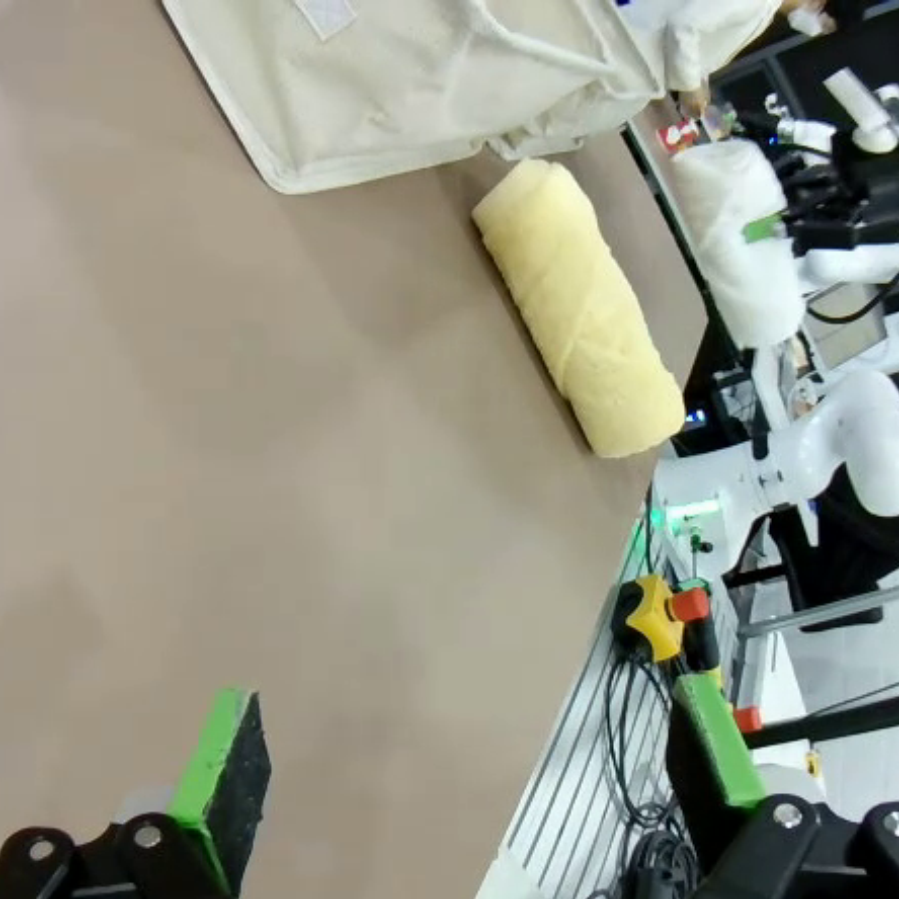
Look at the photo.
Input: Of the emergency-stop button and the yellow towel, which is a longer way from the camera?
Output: The emergency-stop button
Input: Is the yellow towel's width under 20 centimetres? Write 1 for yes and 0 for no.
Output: 1
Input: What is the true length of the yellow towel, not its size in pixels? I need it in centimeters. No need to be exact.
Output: Roughly 22 centimetres
